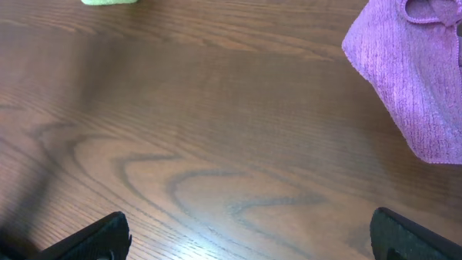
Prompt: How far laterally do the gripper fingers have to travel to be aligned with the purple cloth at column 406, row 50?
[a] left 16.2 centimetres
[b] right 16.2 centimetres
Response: [b] right 16.2 centimetres

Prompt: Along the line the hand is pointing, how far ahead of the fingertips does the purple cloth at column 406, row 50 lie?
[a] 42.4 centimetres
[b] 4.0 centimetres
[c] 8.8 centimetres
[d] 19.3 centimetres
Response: [d] 19.3 centimetres

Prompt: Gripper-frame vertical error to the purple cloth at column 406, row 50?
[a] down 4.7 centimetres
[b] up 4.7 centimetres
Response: [b] up 4.7 centimetres

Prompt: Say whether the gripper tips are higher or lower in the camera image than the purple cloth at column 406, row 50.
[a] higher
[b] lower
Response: [b] lower

